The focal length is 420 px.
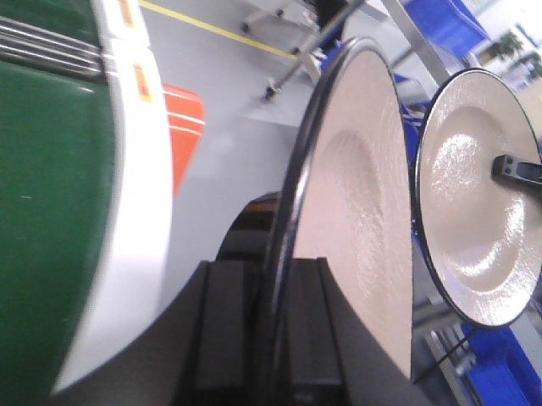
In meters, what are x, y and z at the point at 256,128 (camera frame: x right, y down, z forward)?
(-0.027, -0.301, 2.186)

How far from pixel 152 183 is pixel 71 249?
0.388ft

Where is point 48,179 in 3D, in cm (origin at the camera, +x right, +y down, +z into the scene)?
(-23.6, -0.6, 46.7)

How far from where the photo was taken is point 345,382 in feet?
0.221

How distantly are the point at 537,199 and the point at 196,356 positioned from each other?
0.472 m

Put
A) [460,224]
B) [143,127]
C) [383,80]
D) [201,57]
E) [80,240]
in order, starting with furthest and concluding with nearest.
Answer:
[201,57], [143,127], [80,240], [460,224], [383,80]

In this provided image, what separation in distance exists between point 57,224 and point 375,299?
34.2 centimetres

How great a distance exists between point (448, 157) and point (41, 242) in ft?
1.275

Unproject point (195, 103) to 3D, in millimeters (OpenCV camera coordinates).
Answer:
(-105, -130, 660)

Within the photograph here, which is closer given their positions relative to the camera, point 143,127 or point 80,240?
point 80,240

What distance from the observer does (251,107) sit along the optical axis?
7.434 feet

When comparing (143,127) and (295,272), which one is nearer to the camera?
(295,272)

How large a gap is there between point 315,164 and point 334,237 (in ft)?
0.151

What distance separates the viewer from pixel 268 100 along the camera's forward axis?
2.425 m

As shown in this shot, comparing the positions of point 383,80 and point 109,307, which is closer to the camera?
point 383,80

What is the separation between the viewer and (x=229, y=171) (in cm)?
184.9

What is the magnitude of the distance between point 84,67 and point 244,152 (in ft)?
4.636

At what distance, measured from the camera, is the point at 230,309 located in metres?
0.085

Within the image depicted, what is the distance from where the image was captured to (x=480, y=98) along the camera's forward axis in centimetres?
38.1

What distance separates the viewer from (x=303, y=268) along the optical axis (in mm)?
99

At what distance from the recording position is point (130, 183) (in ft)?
1.591

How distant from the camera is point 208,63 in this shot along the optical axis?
2.231 meters

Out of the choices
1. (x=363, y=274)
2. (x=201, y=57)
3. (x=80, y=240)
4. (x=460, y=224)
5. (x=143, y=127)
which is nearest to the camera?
(x=363, y=274)
